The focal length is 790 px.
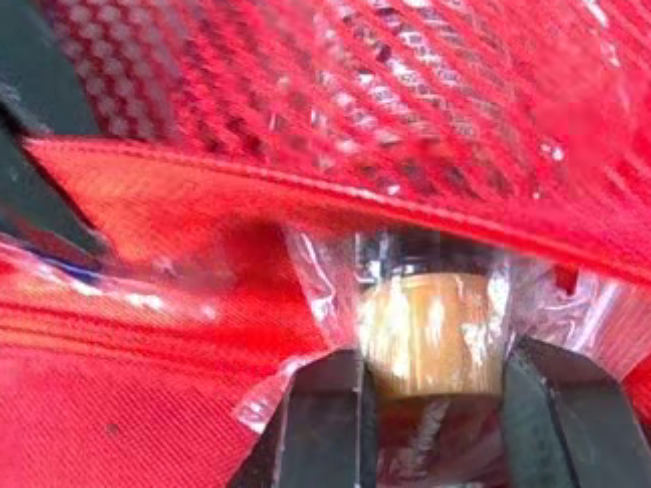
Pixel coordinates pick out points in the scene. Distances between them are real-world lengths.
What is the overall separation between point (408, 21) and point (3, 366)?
0.078 m

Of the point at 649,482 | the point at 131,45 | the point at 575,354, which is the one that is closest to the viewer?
the point at 649,482

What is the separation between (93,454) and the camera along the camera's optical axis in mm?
110

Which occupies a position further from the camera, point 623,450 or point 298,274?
point 298,274

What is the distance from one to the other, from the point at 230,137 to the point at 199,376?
0.034 meters

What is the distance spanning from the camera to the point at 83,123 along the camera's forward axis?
0.098 meters

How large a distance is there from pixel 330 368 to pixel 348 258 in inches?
0.62

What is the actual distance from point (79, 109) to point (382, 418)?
5.3cm

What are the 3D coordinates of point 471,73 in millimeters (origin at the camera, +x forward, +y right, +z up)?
(102, 19, 22)

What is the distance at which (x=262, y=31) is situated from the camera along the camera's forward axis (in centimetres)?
11.7

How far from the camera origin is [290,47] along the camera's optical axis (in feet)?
0.371

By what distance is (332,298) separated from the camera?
0.322ft

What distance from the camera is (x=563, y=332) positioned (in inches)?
3.75

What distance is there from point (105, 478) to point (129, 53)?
63 mm

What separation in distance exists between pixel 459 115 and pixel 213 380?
50 millimetres

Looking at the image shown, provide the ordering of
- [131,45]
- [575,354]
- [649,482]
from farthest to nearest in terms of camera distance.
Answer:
[131,45] > [575,354] > [649,482]

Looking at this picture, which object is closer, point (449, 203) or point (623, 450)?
point (623, 450)

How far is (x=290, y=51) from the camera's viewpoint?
0.370 feet

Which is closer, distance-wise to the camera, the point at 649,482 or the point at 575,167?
the point at 649,482

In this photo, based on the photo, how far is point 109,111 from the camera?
0.392 feet

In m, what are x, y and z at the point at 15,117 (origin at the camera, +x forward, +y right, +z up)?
(0.094, -0.036, 0.015)

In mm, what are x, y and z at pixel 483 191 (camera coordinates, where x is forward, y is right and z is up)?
(98, 20, 6)

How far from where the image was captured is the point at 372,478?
0.226ft
